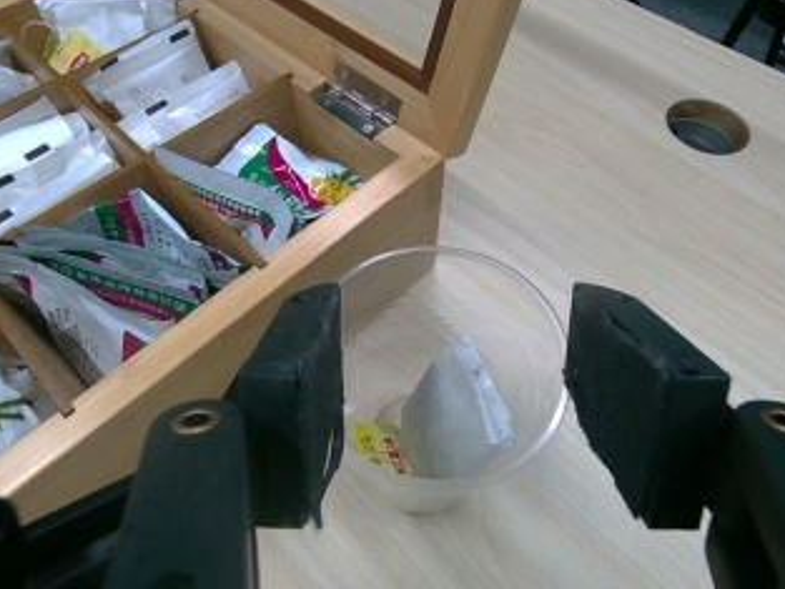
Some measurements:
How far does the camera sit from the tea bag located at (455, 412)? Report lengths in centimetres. That's 18.1 cm.
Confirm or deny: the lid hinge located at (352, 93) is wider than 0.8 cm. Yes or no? yes
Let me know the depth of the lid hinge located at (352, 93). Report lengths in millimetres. Maybe 228 mm.
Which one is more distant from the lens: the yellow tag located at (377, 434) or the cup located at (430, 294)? The yellow tag is the more distant one.
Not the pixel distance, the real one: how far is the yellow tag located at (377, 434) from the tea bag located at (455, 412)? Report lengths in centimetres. Around 4.7 cm, point to point.
